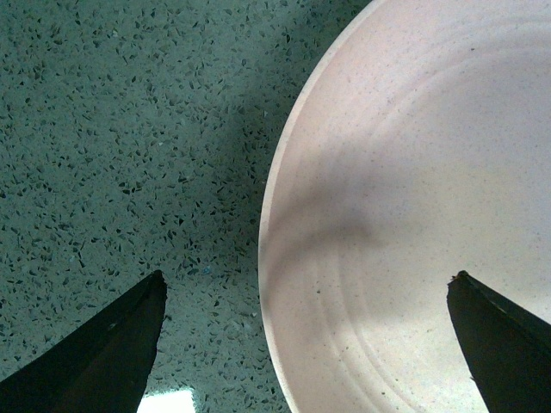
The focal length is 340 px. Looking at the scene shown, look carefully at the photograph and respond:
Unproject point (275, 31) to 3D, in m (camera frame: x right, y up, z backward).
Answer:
(0.000, 0.073, -0.138)

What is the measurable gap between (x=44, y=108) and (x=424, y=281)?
0.166 m

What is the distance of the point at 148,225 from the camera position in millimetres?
135

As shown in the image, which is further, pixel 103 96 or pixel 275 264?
pixel 103 96

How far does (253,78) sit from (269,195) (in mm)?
60

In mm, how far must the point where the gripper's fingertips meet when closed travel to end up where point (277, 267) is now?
14

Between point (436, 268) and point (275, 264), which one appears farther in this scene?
point (436, 268)

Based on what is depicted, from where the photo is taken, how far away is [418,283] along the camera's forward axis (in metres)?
0.135

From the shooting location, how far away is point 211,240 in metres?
0.135

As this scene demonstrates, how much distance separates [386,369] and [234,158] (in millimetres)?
102

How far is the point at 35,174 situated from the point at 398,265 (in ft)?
0.485

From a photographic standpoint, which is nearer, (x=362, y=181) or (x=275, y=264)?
(x=275, y=264)

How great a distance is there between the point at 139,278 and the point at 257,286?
0.152ft

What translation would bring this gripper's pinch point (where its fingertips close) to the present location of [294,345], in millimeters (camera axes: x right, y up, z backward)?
(-2, -23, -11)

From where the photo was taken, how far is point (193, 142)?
136 mm

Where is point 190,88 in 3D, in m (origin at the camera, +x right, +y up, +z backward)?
(-0.034, 0.049, -0.137)

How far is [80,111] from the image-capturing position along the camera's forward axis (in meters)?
0.136

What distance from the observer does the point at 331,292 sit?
13.0cm

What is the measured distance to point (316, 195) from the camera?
129 millimetres

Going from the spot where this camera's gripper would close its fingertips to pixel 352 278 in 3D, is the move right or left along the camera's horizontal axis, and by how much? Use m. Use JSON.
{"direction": "right", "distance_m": 0.021}

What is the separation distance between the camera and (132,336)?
79 millimetres

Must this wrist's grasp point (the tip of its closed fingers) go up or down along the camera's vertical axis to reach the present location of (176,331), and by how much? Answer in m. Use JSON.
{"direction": "down", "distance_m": 0.026}

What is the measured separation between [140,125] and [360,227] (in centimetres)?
9.5

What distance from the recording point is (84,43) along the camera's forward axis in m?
0.137

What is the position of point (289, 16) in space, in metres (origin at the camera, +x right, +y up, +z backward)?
(0.006, 0.079, -0.138)
